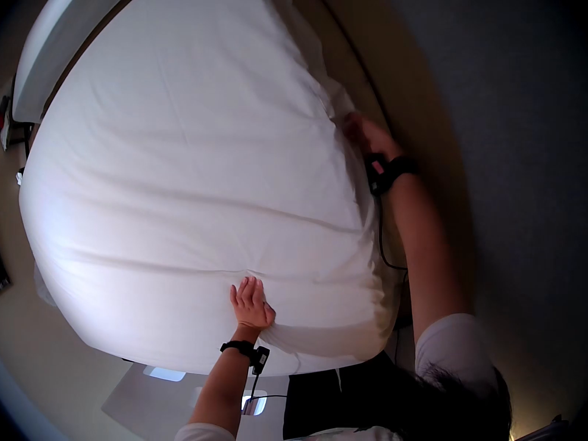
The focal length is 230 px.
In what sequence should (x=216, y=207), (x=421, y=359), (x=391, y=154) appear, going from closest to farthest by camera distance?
(x=421, y=359)
(x=391, y=154)
(x=216, y=207)

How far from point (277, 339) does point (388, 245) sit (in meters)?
0.35

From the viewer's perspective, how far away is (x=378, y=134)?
14.96 inches

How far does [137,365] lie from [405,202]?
2495 millimetres

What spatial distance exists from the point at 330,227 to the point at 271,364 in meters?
0.43

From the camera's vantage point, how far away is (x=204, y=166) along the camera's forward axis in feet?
1.25

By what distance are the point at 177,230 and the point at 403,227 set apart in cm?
44.4

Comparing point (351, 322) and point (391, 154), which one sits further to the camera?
point (351, 322)

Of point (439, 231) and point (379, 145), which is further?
point (379, 145)

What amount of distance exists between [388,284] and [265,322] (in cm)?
30.3

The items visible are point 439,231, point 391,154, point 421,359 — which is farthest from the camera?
point 391,154

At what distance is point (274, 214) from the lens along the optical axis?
393 millimetres

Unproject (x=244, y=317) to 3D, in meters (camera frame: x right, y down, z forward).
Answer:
(-0.117, 0.230, 0.491)

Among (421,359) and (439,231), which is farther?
(439,231)

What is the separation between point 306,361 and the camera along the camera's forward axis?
1.648 ft

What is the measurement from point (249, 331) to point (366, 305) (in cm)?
27.1

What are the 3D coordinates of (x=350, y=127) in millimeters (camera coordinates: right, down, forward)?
(116, -191, 424)

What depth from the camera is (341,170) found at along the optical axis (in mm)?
355

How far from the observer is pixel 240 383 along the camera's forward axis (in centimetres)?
35.1

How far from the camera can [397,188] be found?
1.110 feet

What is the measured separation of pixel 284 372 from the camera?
0.53 m

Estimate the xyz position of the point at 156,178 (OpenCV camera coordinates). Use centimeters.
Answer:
(-29.1, -8.7, 40.6)

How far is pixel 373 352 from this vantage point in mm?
459
